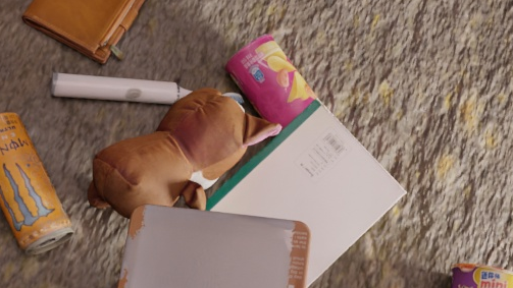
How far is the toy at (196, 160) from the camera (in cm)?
101.7
